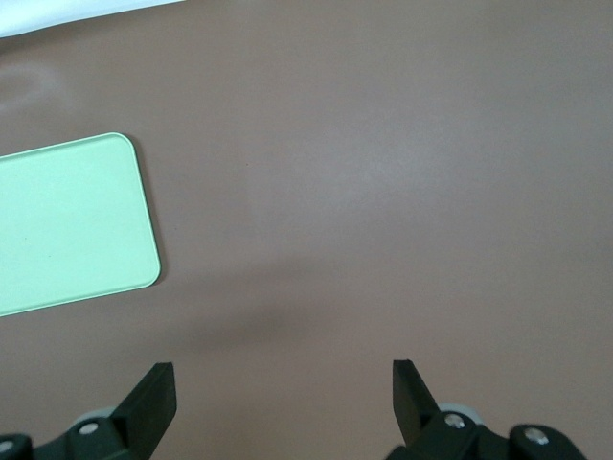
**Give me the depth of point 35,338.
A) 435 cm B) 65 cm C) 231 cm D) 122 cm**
B

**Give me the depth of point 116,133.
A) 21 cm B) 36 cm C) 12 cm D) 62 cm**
D

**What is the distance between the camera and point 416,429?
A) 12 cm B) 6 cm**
A

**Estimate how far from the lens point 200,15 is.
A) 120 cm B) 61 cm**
B

